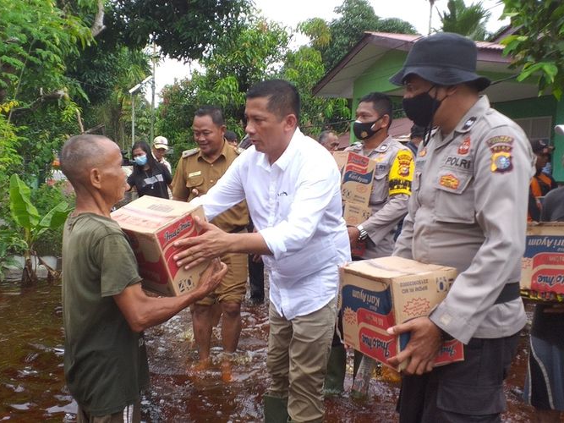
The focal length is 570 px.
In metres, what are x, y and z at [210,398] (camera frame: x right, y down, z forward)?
(-0.52, 1.37, 4.14)

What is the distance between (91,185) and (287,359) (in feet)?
5.06

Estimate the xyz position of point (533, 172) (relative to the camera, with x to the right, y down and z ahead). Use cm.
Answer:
(90, -14, 205)

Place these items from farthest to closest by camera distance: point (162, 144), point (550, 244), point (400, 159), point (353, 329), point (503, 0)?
point (162, 144) → point (400, 159) → point (503, 0) → point (550, 244) → point (353, 329)

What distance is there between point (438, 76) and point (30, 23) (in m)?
7.05

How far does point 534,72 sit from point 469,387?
79.4 inches

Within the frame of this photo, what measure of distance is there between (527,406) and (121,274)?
10.6 ft

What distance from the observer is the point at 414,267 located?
6.94 feet

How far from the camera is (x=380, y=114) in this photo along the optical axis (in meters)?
4.44

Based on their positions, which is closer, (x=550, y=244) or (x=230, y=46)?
(x=550, y=244)

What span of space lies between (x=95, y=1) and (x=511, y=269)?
9918 millimetres

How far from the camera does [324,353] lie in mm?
2959

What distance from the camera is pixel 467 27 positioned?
7971mm

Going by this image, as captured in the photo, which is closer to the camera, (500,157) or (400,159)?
(500,157)

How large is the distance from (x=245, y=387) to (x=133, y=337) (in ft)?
6.95

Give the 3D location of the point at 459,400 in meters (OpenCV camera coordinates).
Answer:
(0.64, 0.68, 2.04)

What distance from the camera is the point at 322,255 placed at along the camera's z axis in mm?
2994

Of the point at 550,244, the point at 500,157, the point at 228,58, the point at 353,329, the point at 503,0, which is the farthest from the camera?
the point at 228,58

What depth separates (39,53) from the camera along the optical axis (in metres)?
8.32

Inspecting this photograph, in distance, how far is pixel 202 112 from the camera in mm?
4982

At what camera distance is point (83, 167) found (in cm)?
228

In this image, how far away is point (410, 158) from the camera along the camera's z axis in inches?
167

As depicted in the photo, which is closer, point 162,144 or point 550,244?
point 550,244
